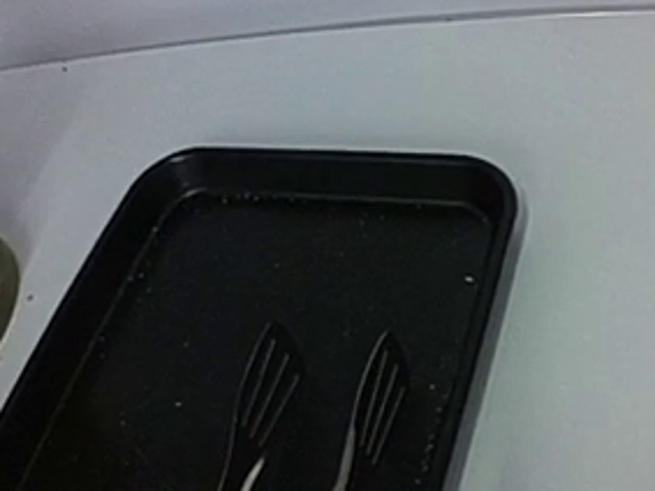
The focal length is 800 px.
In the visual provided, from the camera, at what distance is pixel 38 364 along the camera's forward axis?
0.418 m

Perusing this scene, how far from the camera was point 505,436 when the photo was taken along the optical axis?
1.097 ft

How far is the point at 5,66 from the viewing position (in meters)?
0.755

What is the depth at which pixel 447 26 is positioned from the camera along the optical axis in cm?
54.3

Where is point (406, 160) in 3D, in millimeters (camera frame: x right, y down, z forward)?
(43, -46, 431)

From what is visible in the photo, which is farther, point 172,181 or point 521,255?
point 172,181

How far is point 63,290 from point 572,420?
0.319 meters

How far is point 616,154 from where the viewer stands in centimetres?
42.0

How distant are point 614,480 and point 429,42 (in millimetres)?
337

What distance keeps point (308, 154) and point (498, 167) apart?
0.115 meters

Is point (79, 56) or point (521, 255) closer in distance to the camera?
point (521, 255)

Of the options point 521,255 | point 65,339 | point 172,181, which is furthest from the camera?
point 172,181

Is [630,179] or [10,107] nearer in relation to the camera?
[630,179]

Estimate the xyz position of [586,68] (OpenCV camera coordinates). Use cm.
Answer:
(16.1, -11.2, 47.4)

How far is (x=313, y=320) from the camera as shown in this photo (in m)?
0.410

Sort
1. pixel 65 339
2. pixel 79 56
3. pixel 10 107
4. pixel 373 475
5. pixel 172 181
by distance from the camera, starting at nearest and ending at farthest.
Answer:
1. pixel 373 475
2. pixel 65 339
3. pixel 172 181
4. pixel 10 107
5. pixel 79 56

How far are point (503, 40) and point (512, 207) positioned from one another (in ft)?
0.582

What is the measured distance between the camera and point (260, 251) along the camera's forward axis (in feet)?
1.487

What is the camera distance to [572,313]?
14.31 inches

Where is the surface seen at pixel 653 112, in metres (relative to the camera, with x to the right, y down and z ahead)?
(0.189, -0.079, 0.432)

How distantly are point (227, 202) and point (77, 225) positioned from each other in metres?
0.114

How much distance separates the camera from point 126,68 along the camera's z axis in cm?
64.2

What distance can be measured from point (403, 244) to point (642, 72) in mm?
188
